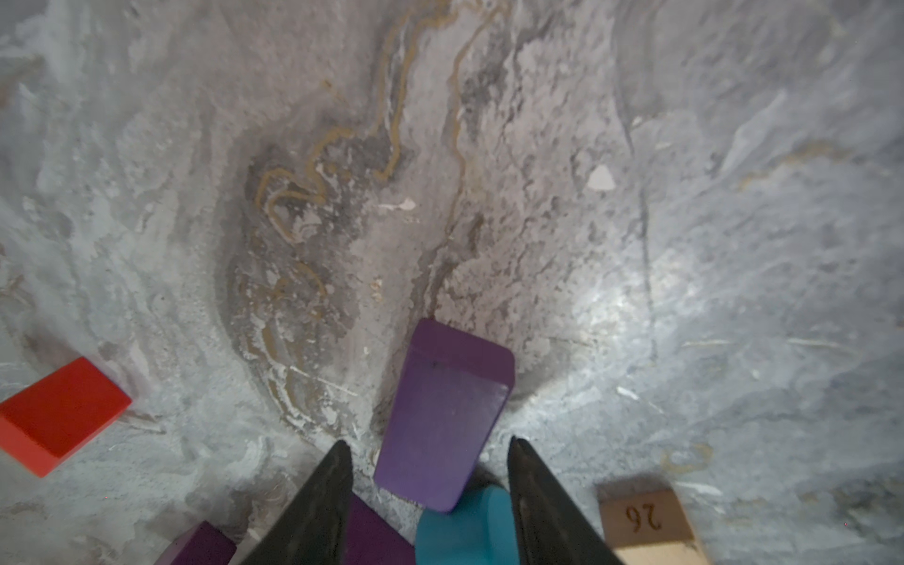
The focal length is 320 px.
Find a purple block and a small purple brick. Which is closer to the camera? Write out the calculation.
Purple block: pixel (456, 381), depth ≈ 8.6 cm
Small purple brick: pixel (375, 544), depth ≈ 13.8 cm
Compare the depths: 8.6 < 13.8
Answer: purple block
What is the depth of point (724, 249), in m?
0.07
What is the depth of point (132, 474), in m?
0.19
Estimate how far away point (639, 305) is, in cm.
8.2
